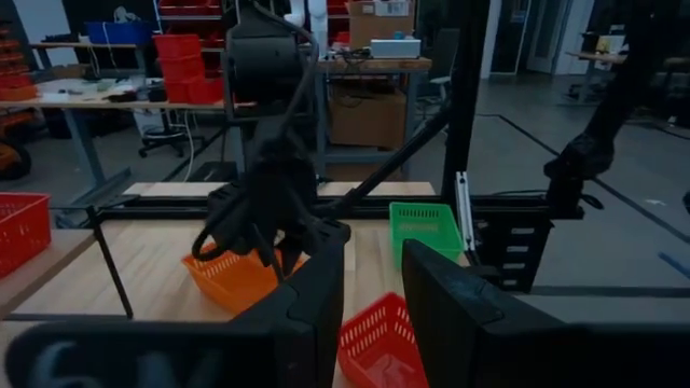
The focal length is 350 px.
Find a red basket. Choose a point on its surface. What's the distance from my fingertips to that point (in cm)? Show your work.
Where the fingertips would meet: pixel (379, 258), depth ≈ 11.0 cm
Red basket: pixel (25, 220), depth ≈ 36.3 cm
Ahead = object depth - fingertip depth = 36.3 - 11.0 = 25.3 cm
Right of the fingertips ≈ -34.8 cm
Down from the fingertips ≈ 0.5 cm
Straight-line distance = √(ahead² + right² + down²) = √(25.3² + (-34.8)² + 0.5²) = 43.0 cm
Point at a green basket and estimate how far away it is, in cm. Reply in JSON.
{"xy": [423, 221], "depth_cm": 71.3}
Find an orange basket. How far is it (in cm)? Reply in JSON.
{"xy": [233, 279], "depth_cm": 58.4}
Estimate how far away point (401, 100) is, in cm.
253.8
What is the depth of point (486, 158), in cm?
353.3
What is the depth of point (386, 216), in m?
0.769
